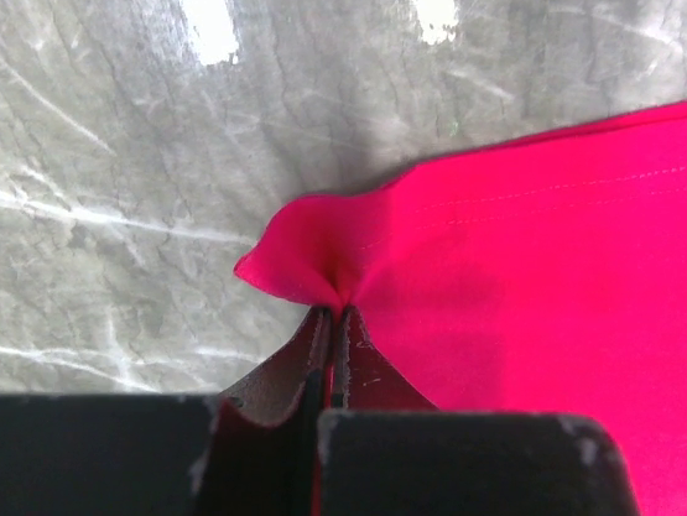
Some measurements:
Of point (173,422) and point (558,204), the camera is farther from point (558,204).
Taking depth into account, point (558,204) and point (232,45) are 10.0 centimetres apart.
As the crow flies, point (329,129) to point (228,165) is 3.0 centimetres.
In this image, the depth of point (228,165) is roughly 13.4 centimetres.
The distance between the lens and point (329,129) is 12.9 centimetres.
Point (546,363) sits 16.9 centimetres from the camera.
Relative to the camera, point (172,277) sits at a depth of 15.1 centimetres.
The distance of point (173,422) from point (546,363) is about 16.2 centimetres.
